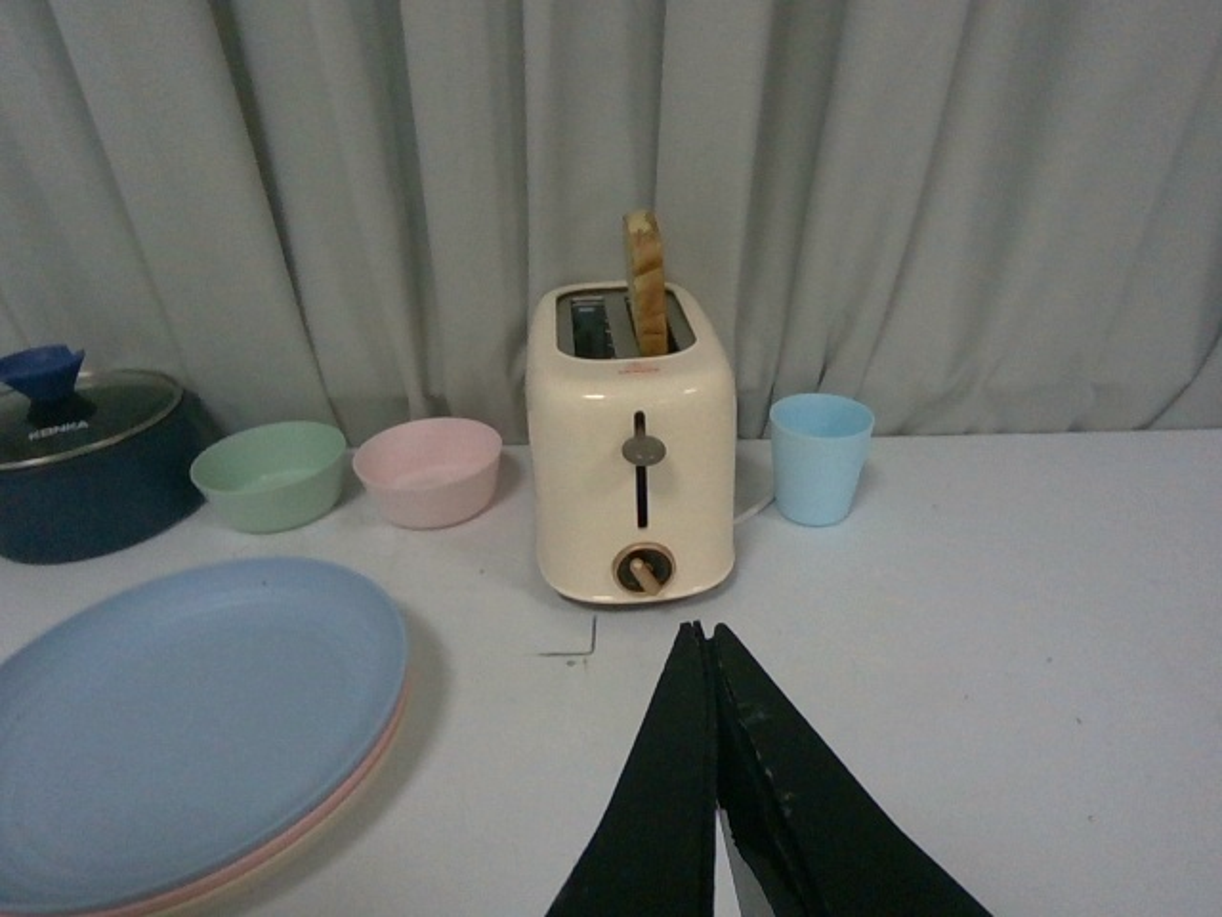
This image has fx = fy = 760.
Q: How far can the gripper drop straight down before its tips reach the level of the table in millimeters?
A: The tips are 263 mm up.
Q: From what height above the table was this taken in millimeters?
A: It's 333 mm up.
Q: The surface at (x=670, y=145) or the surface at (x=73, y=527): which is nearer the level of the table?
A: It's the surface at (x=73, y=527).
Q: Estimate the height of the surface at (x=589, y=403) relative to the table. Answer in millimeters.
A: Its height is 152 mm.
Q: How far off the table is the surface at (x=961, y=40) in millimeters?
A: It's 323 mm up.
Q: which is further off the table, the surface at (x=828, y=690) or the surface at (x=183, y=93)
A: It's the surface at (x=183, y=93).
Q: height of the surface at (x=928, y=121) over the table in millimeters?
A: Its height is 274 mm.
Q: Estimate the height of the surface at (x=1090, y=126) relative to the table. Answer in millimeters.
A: It's 268 mm up.
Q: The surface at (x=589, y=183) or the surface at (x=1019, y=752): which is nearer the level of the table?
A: It's the surface at (x=1019, y=752).
